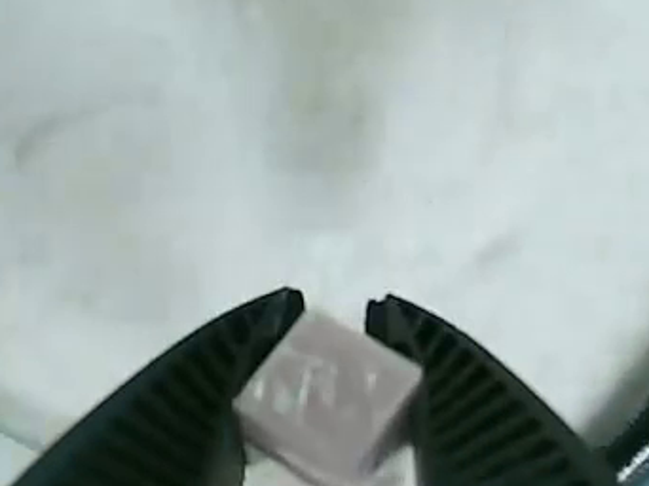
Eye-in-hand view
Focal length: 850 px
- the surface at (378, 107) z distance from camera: 0.169 m
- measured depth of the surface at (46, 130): 0.176 m
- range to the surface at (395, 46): 0.163 m
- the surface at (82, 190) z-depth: 0.182 m
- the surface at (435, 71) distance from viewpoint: 0.165 m
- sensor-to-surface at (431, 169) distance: 0.175 m
